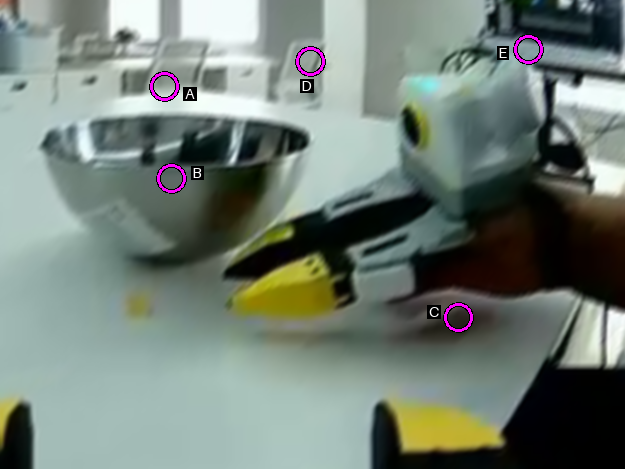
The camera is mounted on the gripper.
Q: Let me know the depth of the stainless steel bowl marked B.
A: 28.6 centimetres.
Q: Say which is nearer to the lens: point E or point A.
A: Point E sits closer.
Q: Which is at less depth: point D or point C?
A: Point C is closest.
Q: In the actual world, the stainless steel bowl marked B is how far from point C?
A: 20.3 centimetres
